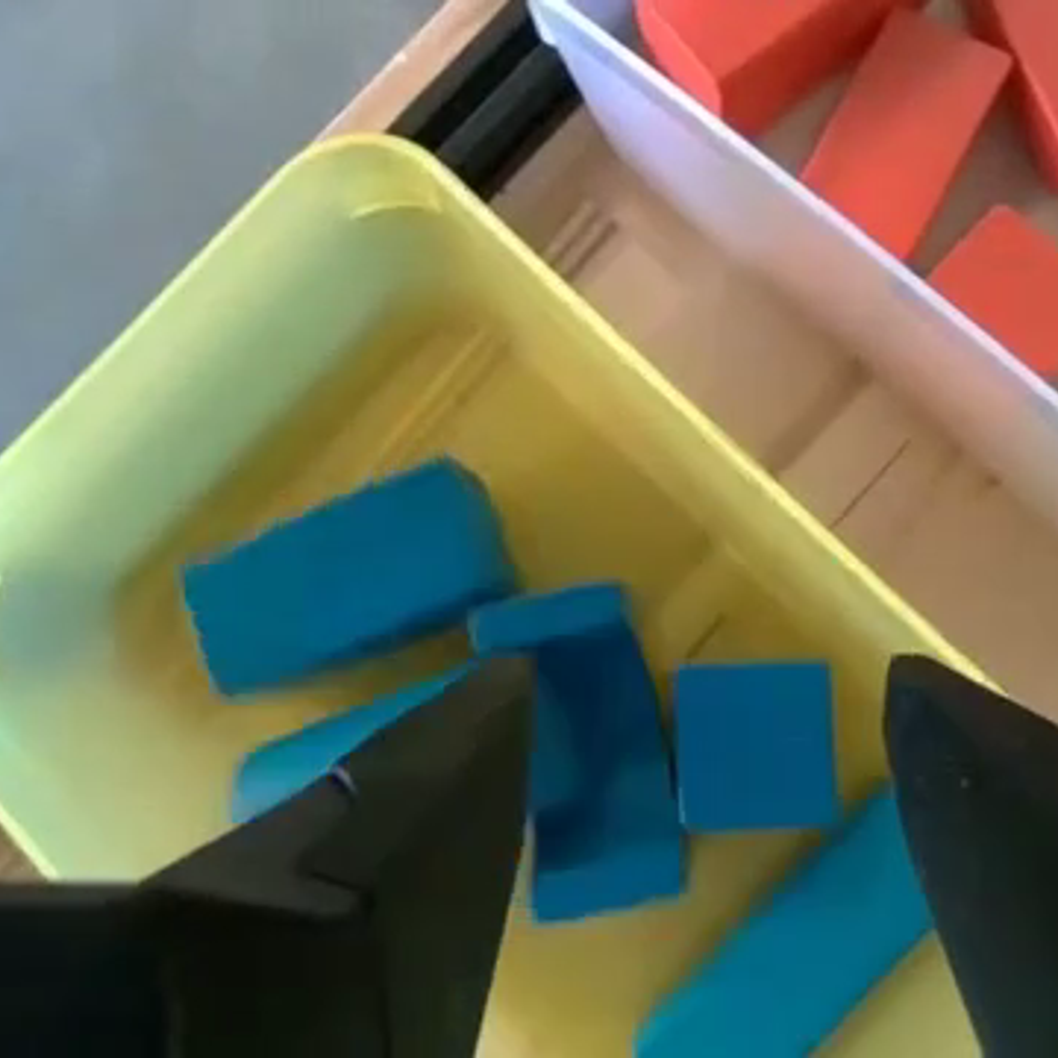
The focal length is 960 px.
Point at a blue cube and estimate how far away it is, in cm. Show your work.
Position in the image: (753, 706)
Edge pixels: (751, 661), (760, 826)
Apparent size = sqrt((760 - 751)^2 + (826 - 661)^2) = 165 px
Real size: about 3.0 cm
Distance from the camera = focal length * real size / apparent size = 960 * 3.0 / 165 = 17.5 cm
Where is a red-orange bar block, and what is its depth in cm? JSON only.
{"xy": [1027, 292], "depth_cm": 18.0}
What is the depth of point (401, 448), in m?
0.219
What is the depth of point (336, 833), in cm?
6.5
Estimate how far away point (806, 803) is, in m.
0.171
